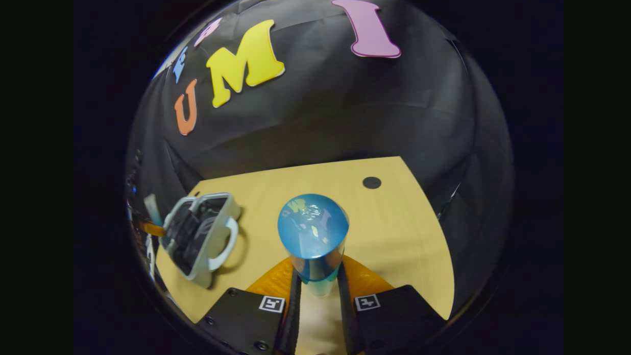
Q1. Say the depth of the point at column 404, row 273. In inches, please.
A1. 9.7 inches

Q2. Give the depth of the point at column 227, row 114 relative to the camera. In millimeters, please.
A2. 579 millimeters

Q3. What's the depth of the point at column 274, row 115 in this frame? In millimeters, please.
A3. 572 millimeters

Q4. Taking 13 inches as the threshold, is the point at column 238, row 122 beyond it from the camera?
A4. Yes

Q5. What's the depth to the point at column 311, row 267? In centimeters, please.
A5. 7.3 centimeters

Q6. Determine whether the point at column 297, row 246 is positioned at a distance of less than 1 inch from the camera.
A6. No

